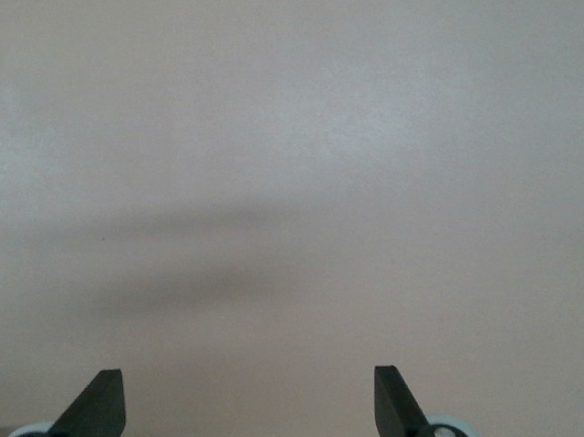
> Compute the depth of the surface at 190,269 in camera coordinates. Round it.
~0.58 m
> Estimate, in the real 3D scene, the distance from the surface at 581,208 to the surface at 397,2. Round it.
~0.36 m
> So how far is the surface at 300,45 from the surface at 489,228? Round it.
~0.35 m
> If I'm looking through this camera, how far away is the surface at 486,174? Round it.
~0.57 m
